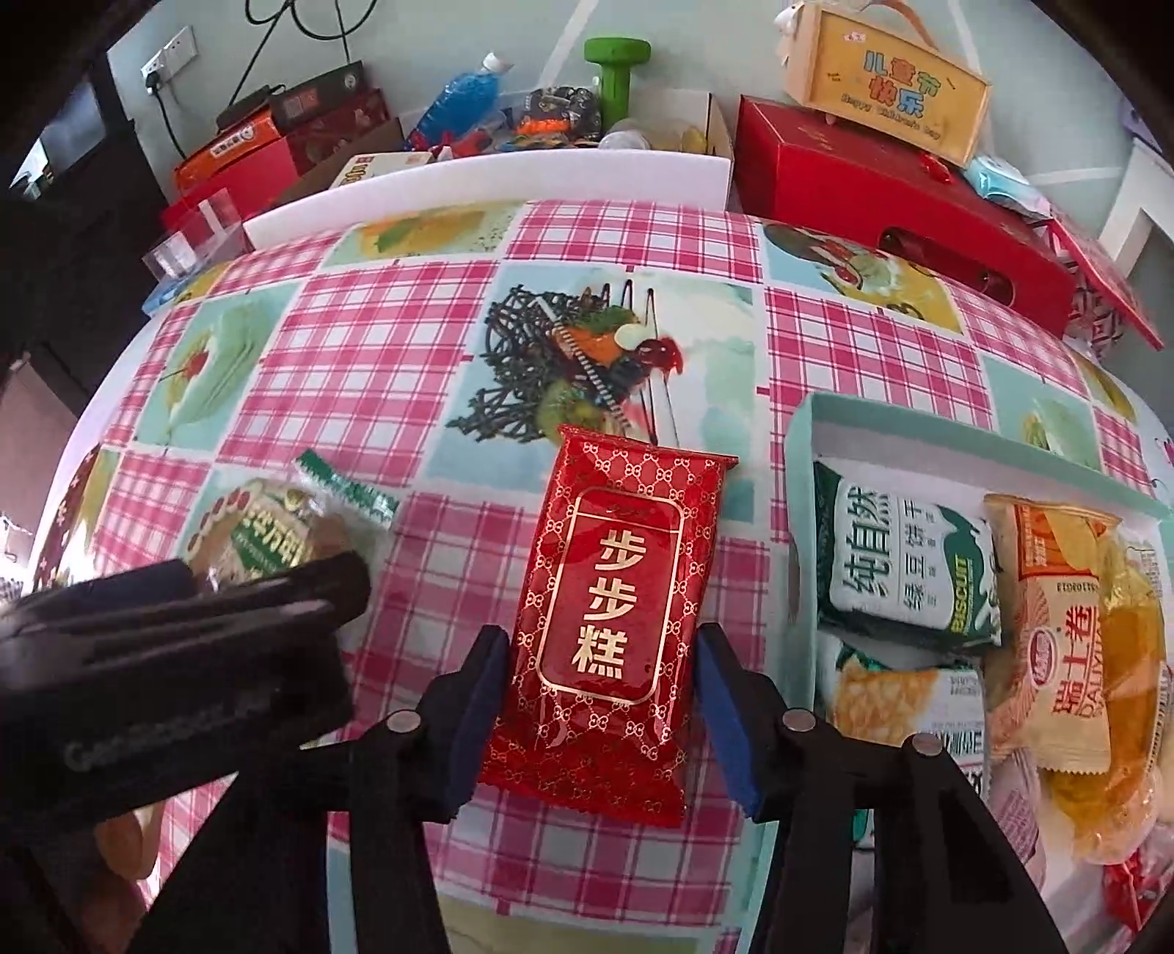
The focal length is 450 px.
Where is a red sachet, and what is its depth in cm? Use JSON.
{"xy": [588, 733], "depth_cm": 10.4}
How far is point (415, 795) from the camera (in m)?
0.059
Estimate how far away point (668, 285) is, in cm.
18.0
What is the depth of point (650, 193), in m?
0.225
